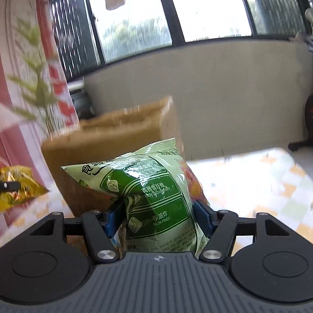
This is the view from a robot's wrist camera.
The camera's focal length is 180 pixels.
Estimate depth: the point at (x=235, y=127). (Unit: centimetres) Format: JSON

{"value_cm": 150.8}

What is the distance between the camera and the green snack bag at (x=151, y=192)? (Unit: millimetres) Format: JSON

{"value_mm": 108}

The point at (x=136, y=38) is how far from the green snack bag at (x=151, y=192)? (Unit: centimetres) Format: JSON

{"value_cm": 172.9}

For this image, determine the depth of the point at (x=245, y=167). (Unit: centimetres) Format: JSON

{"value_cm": 48.7}

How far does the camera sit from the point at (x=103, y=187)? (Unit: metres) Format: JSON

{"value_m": 0.109}

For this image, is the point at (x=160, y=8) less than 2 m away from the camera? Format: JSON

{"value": true}

